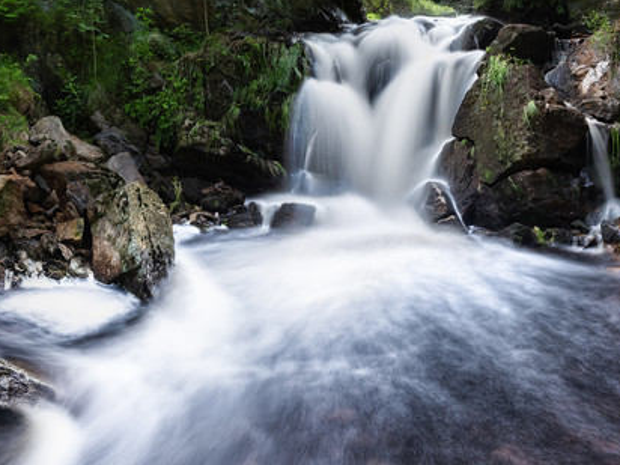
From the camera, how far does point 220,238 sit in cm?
732

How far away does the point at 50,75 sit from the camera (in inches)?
349

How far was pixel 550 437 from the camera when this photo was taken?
2.71 metres

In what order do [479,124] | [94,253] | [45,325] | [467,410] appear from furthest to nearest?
[479,124]
[94,253]
[45,325]
[467,410]

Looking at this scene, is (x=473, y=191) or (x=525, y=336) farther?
(x=473, y=191)

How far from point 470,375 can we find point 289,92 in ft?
23.0

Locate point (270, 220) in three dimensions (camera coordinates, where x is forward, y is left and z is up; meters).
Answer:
(7.95, 0.68, 0.21)

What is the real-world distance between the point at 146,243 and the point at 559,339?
174 inches

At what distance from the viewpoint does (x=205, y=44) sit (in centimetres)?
950

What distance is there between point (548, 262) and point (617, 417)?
11.6 feet

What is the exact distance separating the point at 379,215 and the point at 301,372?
5058 mm

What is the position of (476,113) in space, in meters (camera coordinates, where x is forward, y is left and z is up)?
(7.49, -2.96, 2.11)

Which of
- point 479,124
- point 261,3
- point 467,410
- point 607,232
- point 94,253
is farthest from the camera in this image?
point 261,3

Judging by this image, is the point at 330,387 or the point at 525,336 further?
the point at 525,336

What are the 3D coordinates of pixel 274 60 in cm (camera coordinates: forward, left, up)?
(899, 68, 347)

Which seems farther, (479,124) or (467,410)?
(479,124)

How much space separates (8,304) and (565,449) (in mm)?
4675

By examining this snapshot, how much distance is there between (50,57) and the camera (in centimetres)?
891

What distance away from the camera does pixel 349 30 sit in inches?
490

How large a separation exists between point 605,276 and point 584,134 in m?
2.56

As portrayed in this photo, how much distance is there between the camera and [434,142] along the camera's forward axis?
8613 millimetres

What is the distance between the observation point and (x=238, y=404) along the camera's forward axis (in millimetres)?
3420

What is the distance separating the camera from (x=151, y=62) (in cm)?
939
